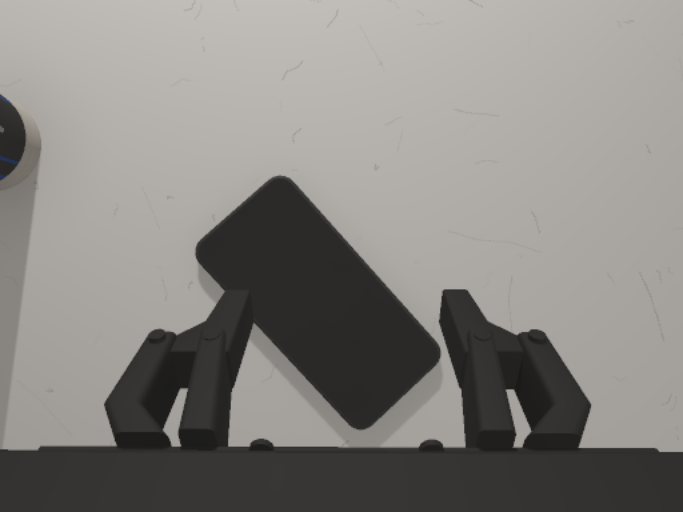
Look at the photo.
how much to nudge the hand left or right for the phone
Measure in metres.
left 0.015 m
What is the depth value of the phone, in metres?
approx. 0.266 m
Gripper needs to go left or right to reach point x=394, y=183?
right
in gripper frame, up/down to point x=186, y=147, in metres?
up 0.019 m
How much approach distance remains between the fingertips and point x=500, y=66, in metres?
approx. 0.181 m
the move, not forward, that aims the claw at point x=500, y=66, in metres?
right 0.097 m / up 0.060 m
